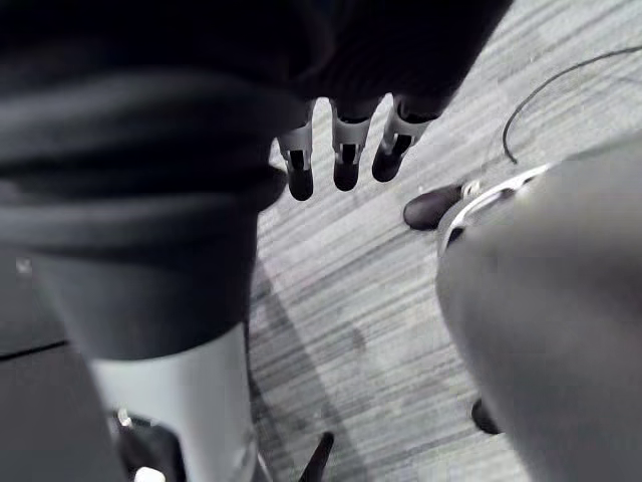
Estimate how far from the lens the spot at pixel [340, 60] is. Reply in plain English. -> Somewhere near 0.067 m.
Find the depth of the spot at pixel [363, 100]. Reply in plain English. -> 0.085 m.
From the camera, how far is the spot at pixel [311, 300]? Reply in plain English. -> The camera is 0.654 m from the spot at pixel [311, 300].
I wonder if the spot at pixel [218, 263] is further away from the camera than the spot at pixel [608, 186]. Reply YES or NO. -> NO
is the spot at pixel [101, 429] closer than 0.1 m to the camera
Reply YES or NO. -> NO
what is distance of the spot at pixel [541, 24] to the camera
Reply in plain English. -> I'd say 0.496 m.
what's the real distance the spot at pixel [101, 429] to the spot at pixel [608, 186]
Reply in plain English. -> Estimated: 0.392 m.
